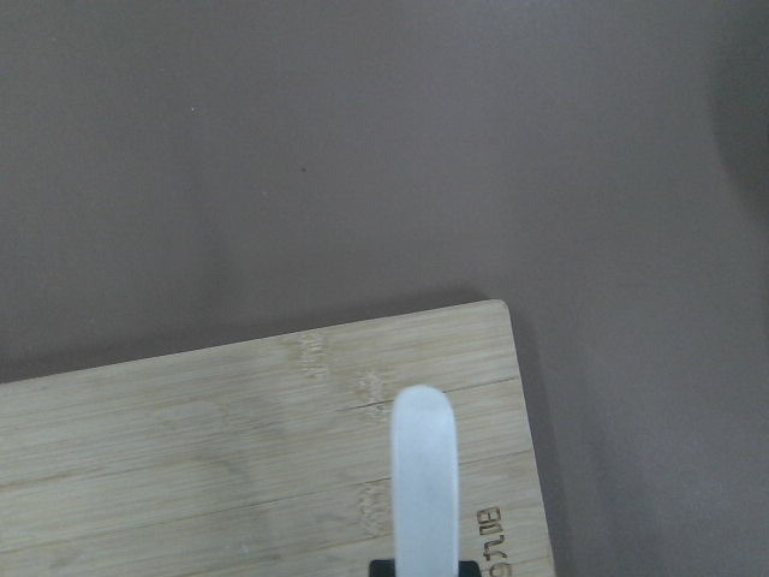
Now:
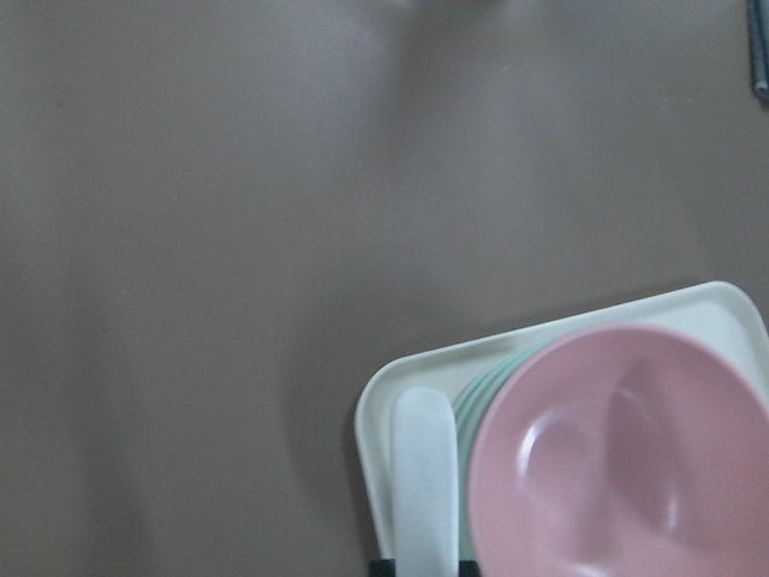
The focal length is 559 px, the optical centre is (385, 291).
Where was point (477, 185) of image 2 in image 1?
out of view
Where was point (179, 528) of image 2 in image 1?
[607, 208]
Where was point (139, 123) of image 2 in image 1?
out of view
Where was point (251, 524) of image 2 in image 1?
[675, 213]
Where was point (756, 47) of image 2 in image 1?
out of view
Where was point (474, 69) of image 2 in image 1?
out of view
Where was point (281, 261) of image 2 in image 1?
out of view
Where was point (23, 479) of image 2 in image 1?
[463, 146]
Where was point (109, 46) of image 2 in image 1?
out of view
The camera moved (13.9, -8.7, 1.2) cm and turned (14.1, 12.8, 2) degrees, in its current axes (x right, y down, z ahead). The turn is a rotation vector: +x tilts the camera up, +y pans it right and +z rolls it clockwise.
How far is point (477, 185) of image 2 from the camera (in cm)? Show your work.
Match in image 1: out of view, so can't triangulate
Depth by eye: about 37.2 cm
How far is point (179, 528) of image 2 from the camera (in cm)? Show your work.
Match in image 1: (607, 208)
Lens distortion: small
With the camera's turn undone = (607, 208) rotated by (-14.1, -12.8, -2) degrees = (470, 343)
Shift in x = 470 - 179 = 291 px
Pixels from centre = 470 - 385 = 85 px
Depth = (focal length * move right - pixels from centre * move ahead) / shift = (559 * 13.9 - 85 * 1.2) / 291 = (7770.1 - 102) / 291 = 7668.1 / 291 = 26.4 cm
